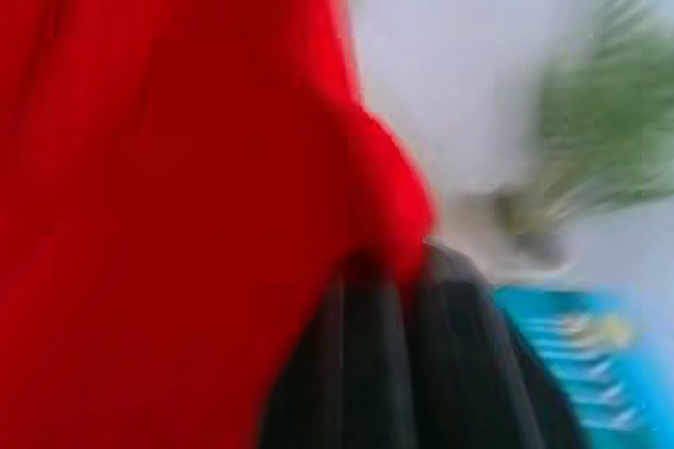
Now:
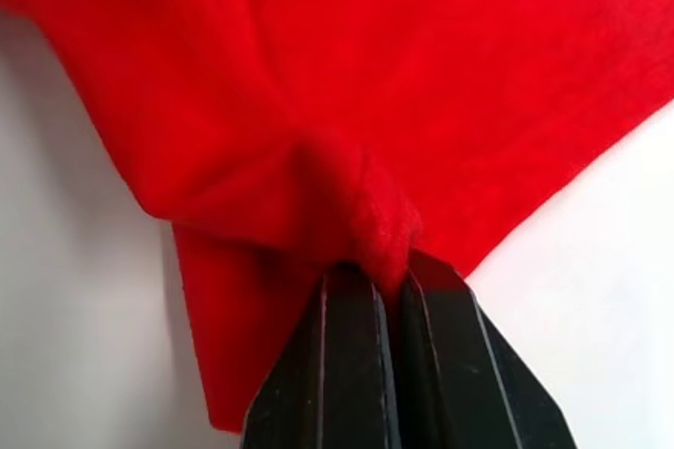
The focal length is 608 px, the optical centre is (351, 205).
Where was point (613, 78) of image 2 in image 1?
out of view
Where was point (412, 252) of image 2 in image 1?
on the gripper
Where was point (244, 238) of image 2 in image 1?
moved
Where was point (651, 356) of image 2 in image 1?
out of view
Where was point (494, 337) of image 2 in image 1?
on the gripper
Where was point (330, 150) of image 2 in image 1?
moved
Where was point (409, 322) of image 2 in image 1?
on the gripper
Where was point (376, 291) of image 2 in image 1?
on the gripper
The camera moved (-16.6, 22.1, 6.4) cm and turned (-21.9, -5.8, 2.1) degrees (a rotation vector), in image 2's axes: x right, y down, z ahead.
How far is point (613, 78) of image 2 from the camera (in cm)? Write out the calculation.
Same point in image 1: out of view, so can't triangulate
Estimated depth ≈ 17.3 cm
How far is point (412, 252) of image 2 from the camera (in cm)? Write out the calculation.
Same point in image 1: it moves with the camera, so can't triangulate
Estimated depth ≈ 8.1 cm
